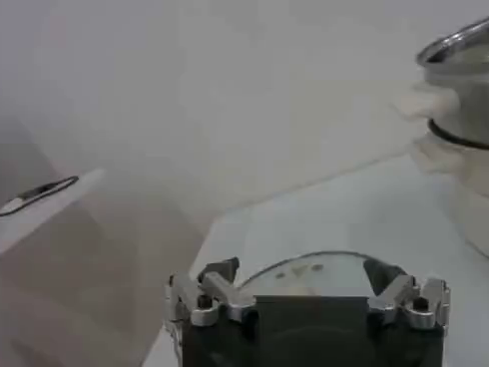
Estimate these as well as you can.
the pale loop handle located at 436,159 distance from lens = 0.323m
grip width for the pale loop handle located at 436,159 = 0.034m
